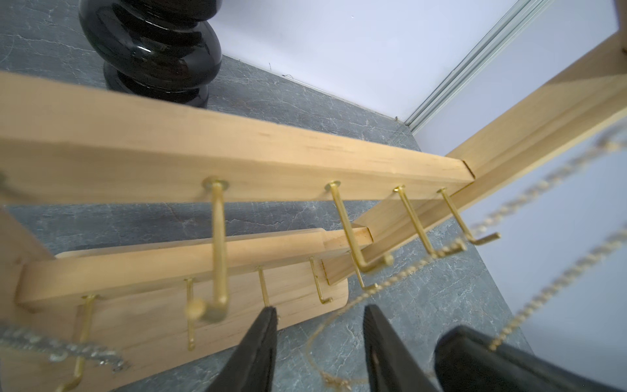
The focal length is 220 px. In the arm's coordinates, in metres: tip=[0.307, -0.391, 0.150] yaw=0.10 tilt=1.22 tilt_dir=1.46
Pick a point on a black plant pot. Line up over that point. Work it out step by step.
Black plant pot: pixel (155, 41)
Going straight down, the gripper lands at: (237, 353)
Error right in the picture ≈ -0.133 m
Error up in the picture ≈ 0.179 m
Picture right, in the arm's axes = (cos(yaw), sin(yaw)) = (cos(0.10), sin(0.10)) = (0.995, 0.100)
Picture up, in the arm's axes = (-sin(yaw), cos(yaw)) = (-0.100, 0.995)
Move = error right × picture right + error up × picture up = -0.133 × (0.995, 0.100) + 0.179 × (-0.100, 0.995) = (-0.150, 0.165) m
New position = tip + move = (0.307, -0.391) + (-0.150, 0.165) = (0.157, -0.226) m
Length of the move = √((-0.150)² + 0.165²) = 0.223 m
Lined up before the move (within 0.02 m)? 0.223 ≥ 0.02, so no
